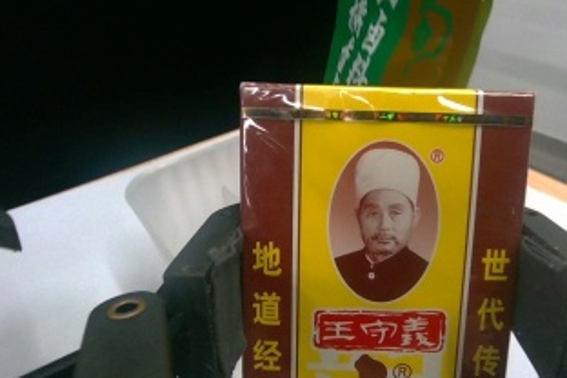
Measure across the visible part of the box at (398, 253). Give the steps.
Physical size: about 5.6 cm
Edges: (244, 253), (517, 253)
Apparent size = 517 - 244 = 273 px
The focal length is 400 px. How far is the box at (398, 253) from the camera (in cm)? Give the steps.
Depth = focal length * physical size / apparent size = 400 * 5.6 / 273 = 8.2 cm
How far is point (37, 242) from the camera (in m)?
0.347
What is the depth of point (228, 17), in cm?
105.2
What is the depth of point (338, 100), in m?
0.076
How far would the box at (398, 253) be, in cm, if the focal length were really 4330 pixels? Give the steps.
Depth = focal length * physical size / apparent size = 4330 * 5.6 / 273 = 88.8 cm
